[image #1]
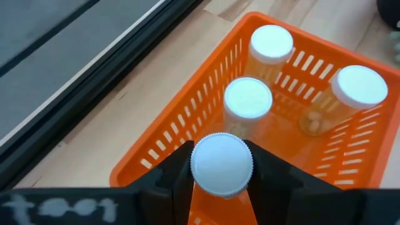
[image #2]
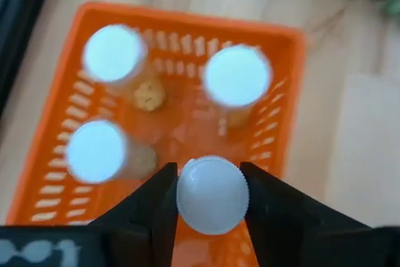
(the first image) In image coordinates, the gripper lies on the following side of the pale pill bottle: left.
